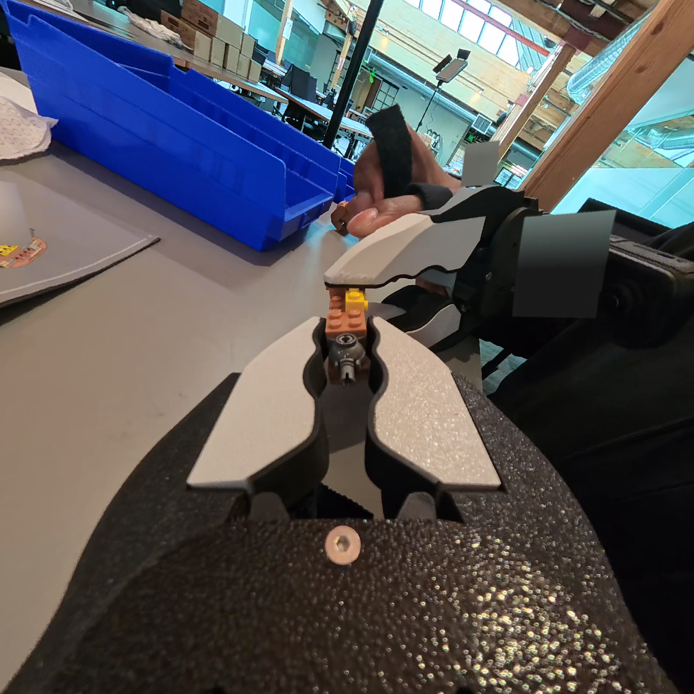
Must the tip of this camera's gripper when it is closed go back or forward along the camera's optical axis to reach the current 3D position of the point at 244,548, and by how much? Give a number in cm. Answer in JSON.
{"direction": "back", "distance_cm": 9.4}

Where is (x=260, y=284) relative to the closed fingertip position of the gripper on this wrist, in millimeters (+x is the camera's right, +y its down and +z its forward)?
(-88, -52, 155)

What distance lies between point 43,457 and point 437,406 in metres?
0.17

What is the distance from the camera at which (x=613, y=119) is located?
1.20m

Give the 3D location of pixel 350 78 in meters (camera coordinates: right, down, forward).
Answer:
(0.014, -1.117, 1.214)

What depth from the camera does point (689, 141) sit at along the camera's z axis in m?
3.41

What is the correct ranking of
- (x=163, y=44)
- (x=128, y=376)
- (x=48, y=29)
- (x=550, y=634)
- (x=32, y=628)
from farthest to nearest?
(x=163, y=44), (x=48, y=29), (x=128, y=376), (x=32, y=628), (x=550, y=634)

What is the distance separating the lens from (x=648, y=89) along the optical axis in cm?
113.0

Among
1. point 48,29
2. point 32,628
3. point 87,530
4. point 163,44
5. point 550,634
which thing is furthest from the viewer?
point 163,44

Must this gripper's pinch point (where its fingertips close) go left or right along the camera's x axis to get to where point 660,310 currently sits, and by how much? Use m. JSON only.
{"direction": "right", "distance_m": 0.145}

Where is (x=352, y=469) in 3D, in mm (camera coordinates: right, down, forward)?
(3, 81, 193)

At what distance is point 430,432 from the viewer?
73mm

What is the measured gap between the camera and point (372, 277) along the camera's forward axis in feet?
0.43

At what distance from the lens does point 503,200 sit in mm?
155

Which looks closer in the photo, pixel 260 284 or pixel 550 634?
pixel 550 634

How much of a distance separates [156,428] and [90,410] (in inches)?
1.27

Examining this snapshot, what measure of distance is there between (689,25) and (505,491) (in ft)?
6.25

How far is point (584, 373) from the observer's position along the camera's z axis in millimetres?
241

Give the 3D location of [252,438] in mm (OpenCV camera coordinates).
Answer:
(-23, 23, 72)

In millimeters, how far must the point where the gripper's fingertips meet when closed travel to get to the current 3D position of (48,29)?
388

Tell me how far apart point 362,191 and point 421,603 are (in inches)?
7.08

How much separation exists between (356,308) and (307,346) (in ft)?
0.10

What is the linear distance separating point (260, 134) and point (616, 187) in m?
5.35

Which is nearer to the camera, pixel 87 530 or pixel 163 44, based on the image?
pixel 87 530

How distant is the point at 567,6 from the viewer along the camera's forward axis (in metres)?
3.72

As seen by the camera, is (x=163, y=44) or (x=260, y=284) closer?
(x=260, y=284)

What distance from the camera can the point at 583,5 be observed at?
369.2 centimetres
